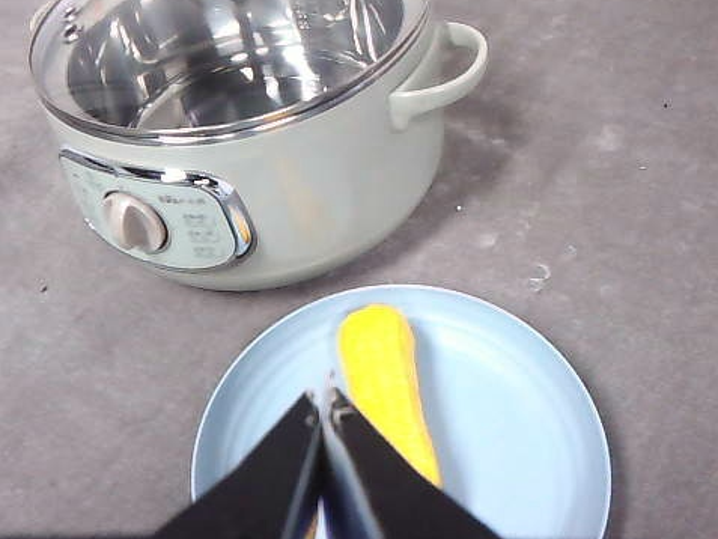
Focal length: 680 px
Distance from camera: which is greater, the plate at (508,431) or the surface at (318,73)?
The surface at (318,73)
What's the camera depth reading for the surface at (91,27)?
16.9in
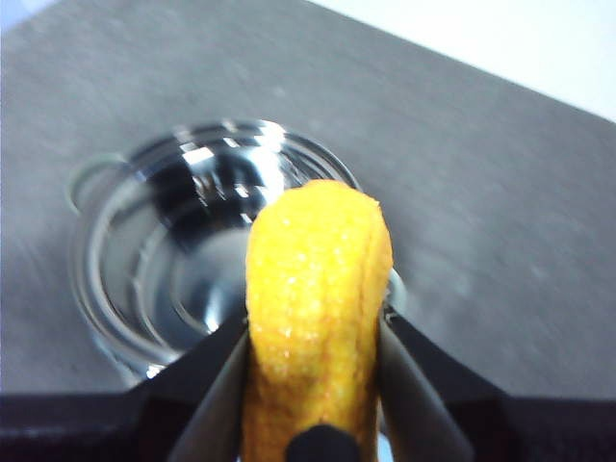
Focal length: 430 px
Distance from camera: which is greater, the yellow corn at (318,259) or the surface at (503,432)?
The yellow corn at (318,259)
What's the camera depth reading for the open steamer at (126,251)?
14.8in
